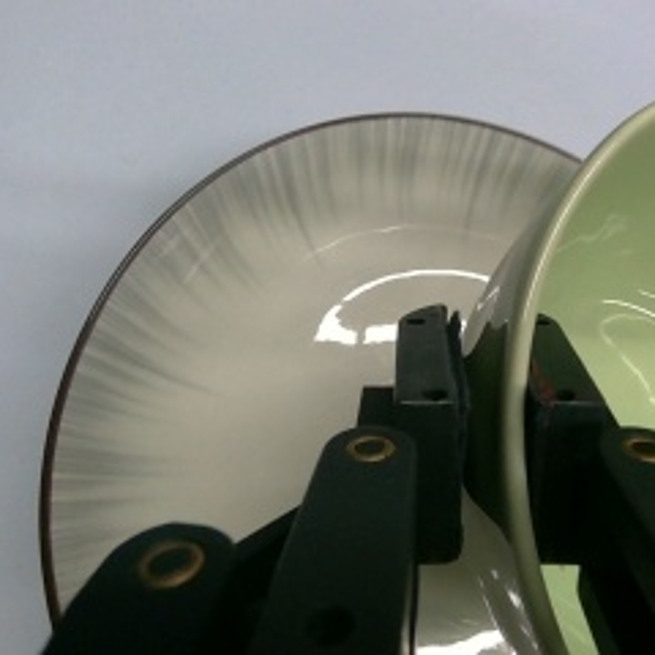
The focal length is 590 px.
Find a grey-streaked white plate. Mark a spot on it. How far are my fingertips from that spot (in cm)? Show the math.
Where the fingertips would meet: at (465, 367), depth ≈ 11.4 cm
Grey-streaked white plate: at (356, 225), depth ≈ 16.6 cm
Forward = object depth - fingertip depth = 16.6 - 11.4 = 5.2 cm
Right of the fingertips ≈ -2.6 cm
Down from the fingertips ≈ -3.6 cm
Total distance = sqrt(forward^2 + right^2 + down^2) = sqrt(5.2^2 + (-2.6)^2 + (-3.6)^2) = 6.8 cm
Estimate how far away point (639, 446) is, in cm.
7.2
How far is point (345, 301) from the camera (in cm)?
16.4
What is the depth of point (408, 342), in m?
0.095
